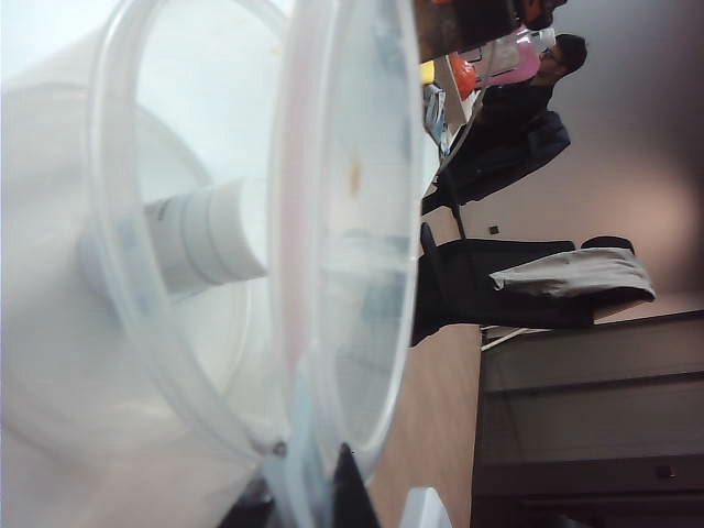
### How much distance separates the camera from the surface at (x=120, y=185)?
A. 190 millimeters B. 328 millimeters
A

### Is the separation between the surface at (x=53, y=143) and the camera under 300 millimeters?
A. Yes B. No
A

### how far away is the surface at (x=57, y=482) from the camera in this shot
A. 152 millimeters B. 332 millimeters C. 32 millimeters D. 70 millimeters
A

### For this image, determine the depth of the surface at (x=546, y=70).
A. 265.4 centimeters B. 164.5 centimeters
A

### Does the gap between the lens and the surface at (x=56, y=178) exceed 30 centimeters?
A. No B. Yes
A

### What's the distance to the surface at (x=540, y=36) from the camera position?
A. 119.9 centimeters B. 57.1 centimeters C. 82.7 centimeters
A

